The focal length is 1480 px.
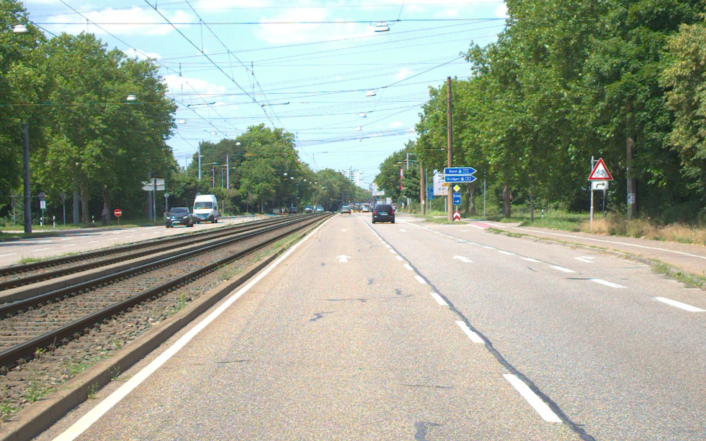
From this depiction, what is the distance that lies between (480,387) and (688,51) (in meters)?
34.2

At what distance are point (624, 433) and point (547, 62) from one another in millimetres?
65015

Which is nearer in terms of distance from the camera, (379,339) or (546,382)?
(546,382)

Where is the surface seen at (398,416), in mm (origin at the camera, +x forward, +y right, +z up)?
(11193, 340, -1468)

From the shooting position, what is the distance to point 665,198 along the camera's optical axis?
70168 mm

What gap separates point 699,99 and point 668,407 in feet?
113

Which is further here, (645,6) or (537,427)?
(645,6)

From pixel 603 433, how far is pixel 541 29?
2582 inches

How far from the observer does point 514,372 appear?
14.3 metres

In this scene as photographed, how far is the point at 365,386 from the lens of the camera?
13.1m

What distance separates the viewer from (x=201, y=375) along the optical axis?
13901 millimetres

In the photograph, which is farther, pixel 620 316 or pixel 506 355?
pixel 620 316

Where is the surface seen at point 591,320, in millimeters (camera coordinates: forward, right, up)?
(20470, 3297, -1370)

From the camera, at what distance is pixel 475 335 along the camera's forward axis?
18077mm

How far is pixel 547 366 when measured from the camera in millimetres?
14836

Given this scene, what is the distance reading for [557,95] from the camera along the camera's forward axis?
70.2 metres

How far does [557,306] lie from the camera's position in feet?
76.5

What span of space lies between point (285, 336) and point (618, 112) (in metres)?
44.6

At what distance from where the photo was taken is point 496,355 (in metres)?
15.8

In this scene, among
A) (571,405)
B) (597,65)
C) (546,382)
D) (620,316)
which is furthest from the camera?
(597,65)

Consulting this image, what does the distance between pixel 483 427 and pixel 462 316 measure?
10520mm

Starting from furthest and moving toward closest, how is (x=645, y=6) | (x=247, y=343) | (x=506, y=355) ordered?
(x=645, y=6) > (x=247, y=343) > (x=506, y=355)

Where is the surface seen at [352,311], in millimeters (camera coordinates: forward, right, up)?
(22127, -10, -1349)
